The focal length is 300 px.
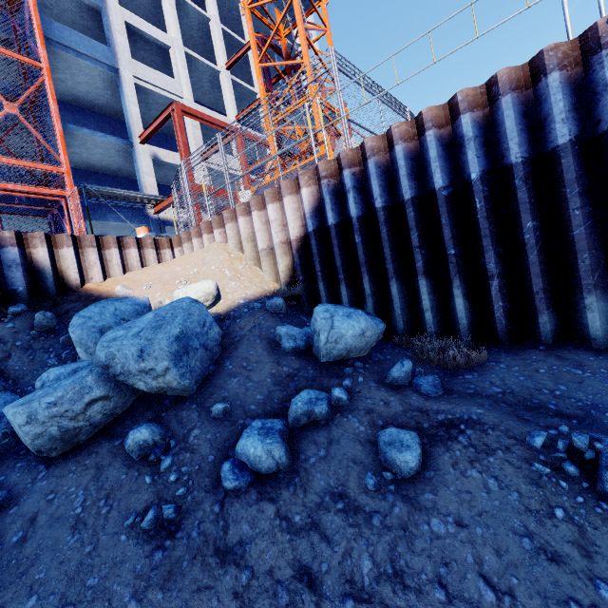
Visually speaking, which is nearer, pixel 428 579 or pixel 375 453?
pixel 428 579

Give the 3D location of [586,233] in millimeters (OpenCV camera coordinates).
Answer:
(3566, -893, 3836)

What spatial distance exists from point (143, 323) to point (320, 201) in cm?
404

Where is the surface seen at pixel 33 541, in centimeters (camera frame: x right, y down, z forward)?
(-227, 200, 255)

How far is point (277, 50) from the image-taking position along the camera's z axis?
22.6 meters

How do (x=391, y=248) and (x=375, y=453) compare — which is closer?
(x=375, y=453)

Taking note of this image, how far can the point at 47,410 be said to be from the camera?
10.7ft

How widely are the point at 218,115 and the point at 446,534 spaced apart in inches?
1040

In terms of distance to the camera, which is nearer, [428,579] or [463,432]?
[428,579]

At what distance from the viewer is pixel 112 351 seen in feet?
11.8

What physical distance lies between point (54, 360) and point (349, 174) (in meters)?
6.28

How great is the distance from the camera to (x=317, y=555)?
231 cm

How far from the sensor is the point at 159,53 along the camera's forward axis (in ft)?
67.9

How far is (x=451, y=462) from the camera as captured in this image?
2.62 metres

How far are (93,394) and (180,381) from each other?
92 cm

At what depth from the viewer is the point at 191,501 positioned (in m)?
2.75

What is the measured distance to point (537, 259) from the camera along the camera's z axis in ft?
13.6

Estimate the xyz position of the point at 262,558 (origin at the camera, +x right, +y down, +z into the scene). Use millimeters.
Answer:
(-317, 1951, 2334)

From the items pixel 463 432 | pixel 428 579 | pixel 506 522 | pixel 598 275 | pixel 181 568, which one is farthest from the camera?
pixel 598 275

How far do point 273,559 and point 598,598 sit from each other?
2.06 meters

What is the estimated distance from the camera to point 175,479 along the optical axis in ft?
9.42

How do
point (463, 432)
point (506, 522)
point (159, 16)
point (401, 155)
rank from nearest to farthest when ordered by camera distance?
point (506, 522)
point (463, 432)
point (401, 155)
point (159, 16)

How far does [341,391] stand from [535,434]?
177cm
